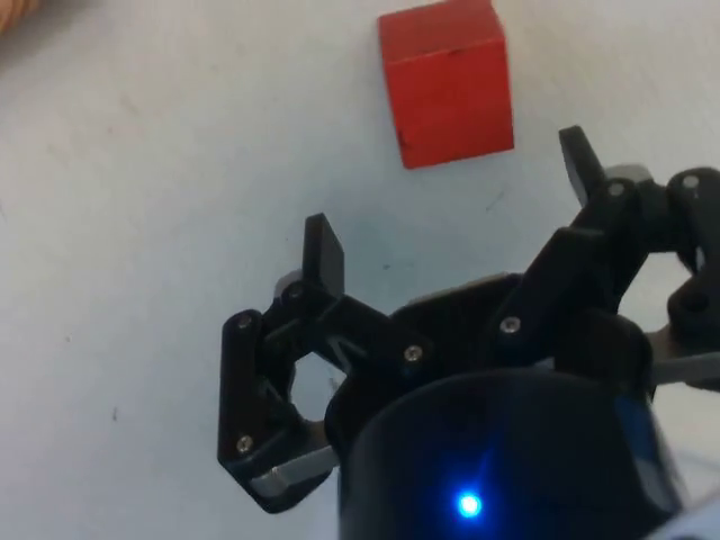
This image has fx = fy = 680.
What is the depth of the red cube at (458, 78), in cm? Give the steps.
Actual size ≈ 4.7 cm
Edges: (387, 93), (508, 69)
Size in pixels = √((508 − 387)² + (93 − 69)²) = 123 px
Depth = focal length × actual size / size in pixels = 680 × 4.7 / 123 = 26.0 cm
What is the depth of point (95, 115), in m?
0.327
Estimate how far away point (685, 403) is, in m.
0.478
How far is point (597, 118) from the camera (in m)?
0.334
